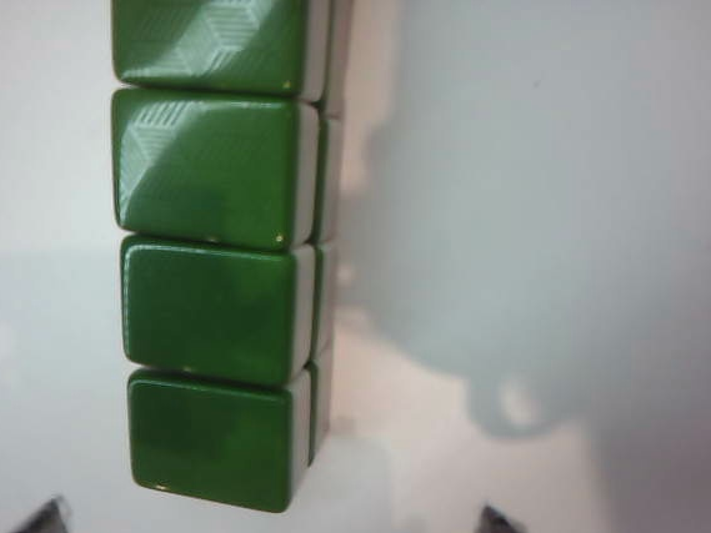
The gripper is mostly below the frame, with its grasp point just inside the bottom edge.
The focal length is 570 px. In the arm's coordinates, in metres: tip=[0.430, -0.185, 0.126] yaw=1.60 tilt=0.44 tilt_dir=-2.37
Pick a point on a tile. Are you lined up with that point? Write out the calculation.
Tile: at (215, 169)
Where the gripper would land: (376, 377)
Offset right in the image ~ -0.027 m
Offset up in the image ~ 0.060 m
Image right, in the arm's axes = (cos(yaw), sin(yaw)) = (cos(1.60), sin(1.60)) = (-0.029, 1.000)
Image up, in the arm's axes = (-sin(yaw), cos(yaw)) = (-1.000, -0.029)
Move = offset right * image right + offset up * image up = -0.027 * (-0.029, 1.000) + 0.060 * (-1.000, -0.029) = (-0.059, -0.029) m
Target = tip + move = (0.430, -0.185) + (-0.059, -0.029) = (0.371, -0.214) m
Length of the move = sqrt((-0.059)**2 + (-0.029)**2) = 0.066 m
Lined up (within 0.02 m)? 0.066 >= 0.02, so no
